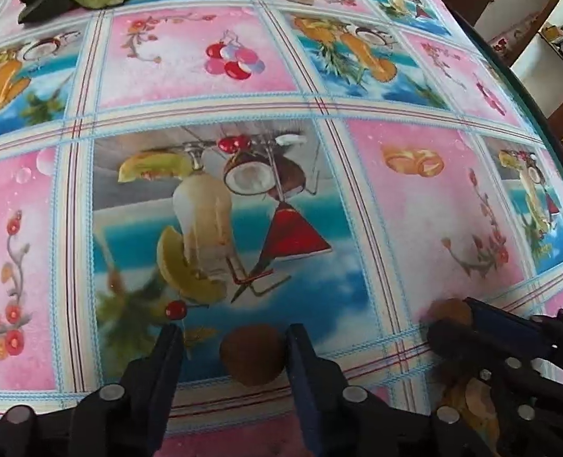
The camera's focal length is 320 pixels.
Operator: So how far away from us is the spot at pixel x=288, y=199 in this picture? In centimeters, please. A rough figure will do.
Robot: 16 centimeters
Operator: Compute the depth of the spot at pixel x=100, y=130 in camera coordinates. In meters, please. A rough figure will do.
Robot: 0.15 meters
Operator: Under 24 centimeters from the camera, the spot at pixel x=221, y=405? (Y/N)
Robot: Y
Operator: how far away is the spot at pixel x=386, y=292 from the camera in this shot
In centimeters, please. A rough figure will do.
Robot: 15 centimeters
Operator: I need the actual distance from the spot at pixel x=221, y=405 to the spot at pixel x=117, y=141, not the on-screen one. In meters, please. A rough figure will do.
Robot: 0.14 meters
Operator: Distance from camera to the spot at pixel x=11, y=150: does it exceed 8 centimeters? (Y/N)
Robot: Y
